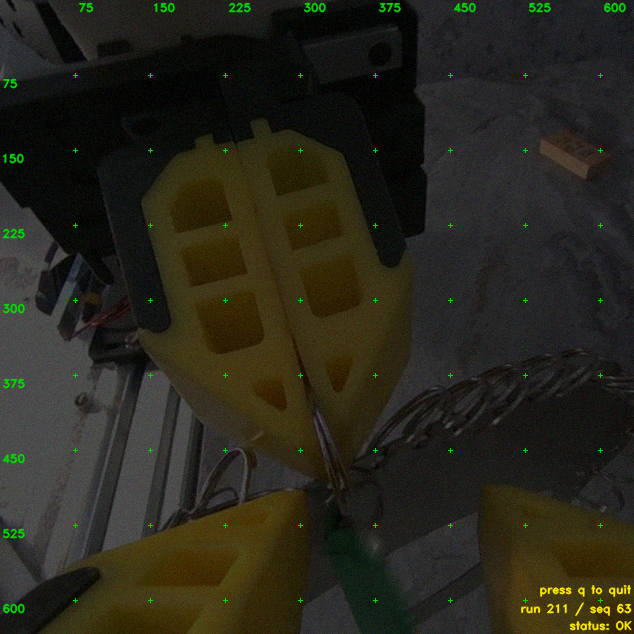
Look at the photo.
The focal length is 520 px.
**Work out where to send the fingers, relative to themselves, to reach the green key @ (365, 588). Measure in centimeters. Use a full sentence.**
Relative to the gripper's fingertips, the green key @ (365, 588) is positioned 0.6 cm left, 2.0 cm down and 0.1 cm back.

